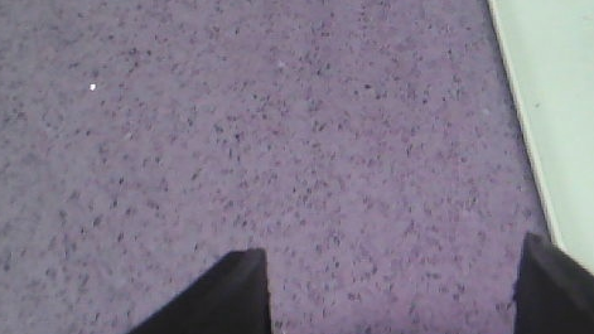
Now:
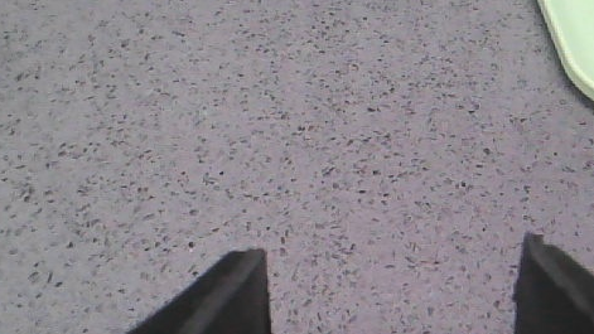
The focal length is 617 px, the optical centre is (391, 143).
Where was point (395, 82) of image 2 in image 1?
[375, 262]
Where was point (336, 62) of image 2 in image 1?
[315, 237]
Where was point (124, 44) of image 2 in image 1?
[97, 219]
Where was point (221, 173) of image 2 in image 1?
out of view
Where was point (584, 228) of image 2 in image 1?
out of view
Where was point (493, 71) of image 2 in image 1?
[478, 244]
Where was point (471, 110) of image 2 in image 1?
[452, 297]
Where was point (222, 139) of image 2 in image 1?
out of view
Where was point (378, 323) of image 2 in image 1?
out of view
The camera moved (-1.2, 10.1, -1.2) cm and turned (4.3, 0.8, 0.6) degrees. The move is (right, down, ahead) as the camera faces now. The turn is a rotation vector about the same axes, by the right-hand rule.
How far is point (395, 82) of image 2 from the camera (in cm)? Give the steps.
Same point in image 1: (375, 262)
Lens distortion: small
Corrected for the turn = (375, 262) rotated by (-4.3, -0.8, -0.6) degrees = (368, 311)
Disparity in y = 311 - 82 = 229 px
Pixels from centre = 311 - 143 = 168 px
Depth = (focal length * move down - pixels from centre * move ahead) / disparity = (617 * 10.1 - 168 * (-1.2)) / 229 = (6231.7 - (-201.6)) / 229 = 6433.3 / 229 = 28.1 cm
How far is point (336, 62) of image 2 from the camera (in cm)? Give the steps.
Same point in image 1: (315, 237)
Lens distortion: small
Corrected for the turn = (315, 237) rotated by (-4.3, -0.8, -0.6) degrees = (306, 286)
Disparity in y = 286 - 62 = 224 px
Pixels from centre = 286 - 143 = 143 px
Depth = (focal length * move down - pixels from centre * move ahead) / disparity = (617 * 10.1 - 143 * (-1.2)) / 224 = (6231.7 - (-171.6)) / 224 = 6403.3 / 224 = 28.6 cm
